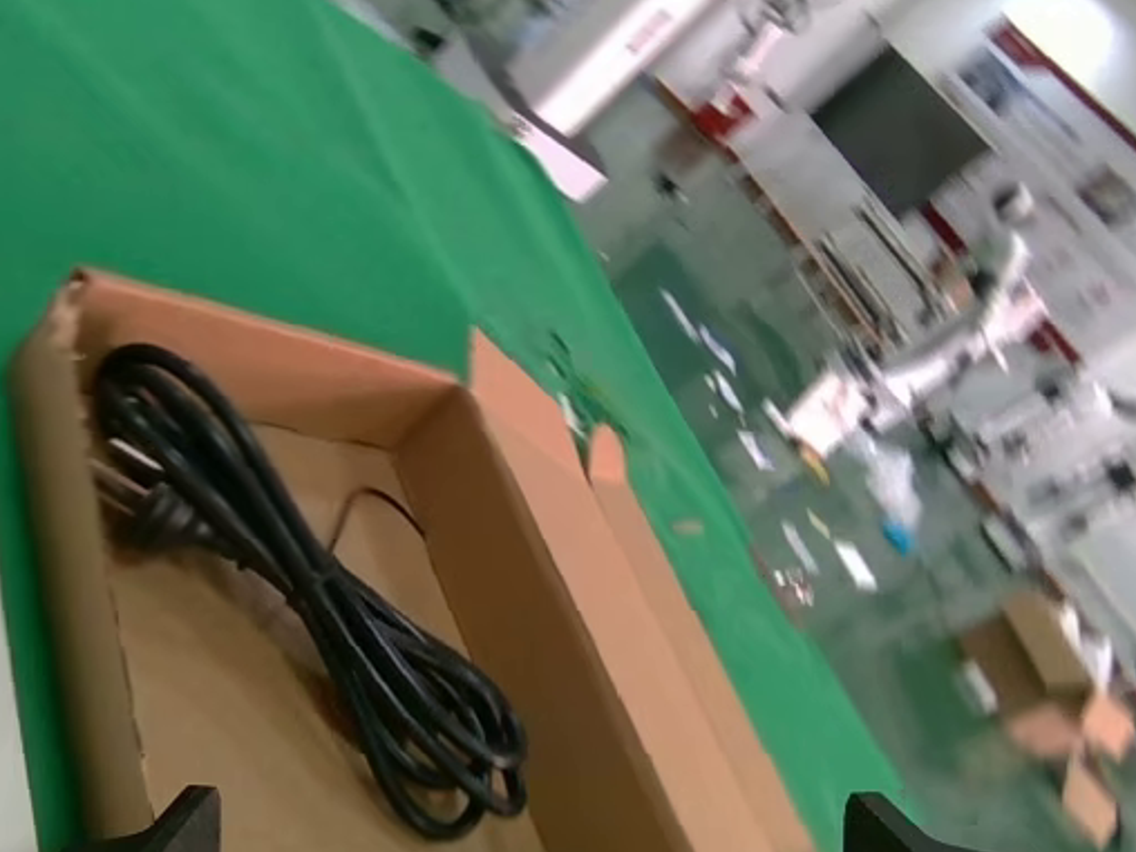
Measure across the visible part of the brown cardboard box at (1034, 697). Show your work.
Actual size ≈ 36.0 cm
Edge pixels: (1002, 719), (1082, 666)
Apparent size = sqrt((1082 - 1002)^2 + (719 - 666)^2) = 96 px
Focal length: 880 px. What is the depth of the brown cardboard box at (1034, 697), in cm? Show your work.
Distance from the camera = focal length * actual size / apparent size = 880 * 36.0 / 96 = 330.0 cm
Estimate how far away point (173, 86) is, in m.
0.466
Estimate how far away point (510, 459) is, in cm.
38.6
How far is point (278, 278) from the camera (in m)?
0.431
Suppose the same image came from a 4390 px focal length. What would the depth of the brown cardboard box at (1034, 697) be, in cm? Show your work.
Distance from the camera = focal length * actual size / apparent size = 4390 * 36.0 / 96 = 1646.2 cm
